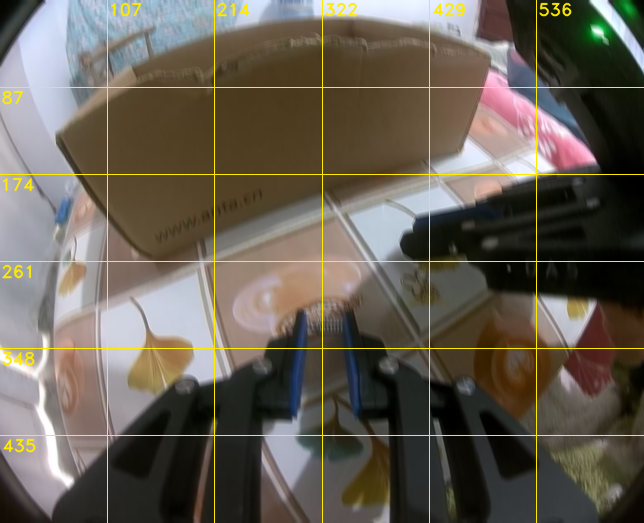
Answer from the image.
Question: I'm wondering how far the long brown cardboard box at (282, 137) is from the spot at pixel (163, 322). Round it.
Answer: 13 centimeters

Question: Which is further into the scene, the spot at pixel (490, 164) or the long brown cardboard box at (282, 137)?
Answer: The spot at pixel (490, 164)

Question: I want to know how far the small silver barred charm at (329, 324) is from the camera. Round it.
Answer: 13 centimeters

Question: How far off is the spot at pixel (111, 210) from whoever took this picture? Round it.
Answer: 10 centimeters

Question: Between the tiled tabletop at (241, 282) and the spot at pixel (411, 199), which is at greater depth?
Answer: The spot at pixel (411, 199)

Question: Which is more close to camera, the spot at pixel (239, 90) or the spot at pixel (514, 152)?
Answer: The spot at pixel (239, 90)

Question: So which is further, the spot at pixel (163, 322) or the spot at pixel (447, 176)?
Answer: The spot at pixel (447, 176)

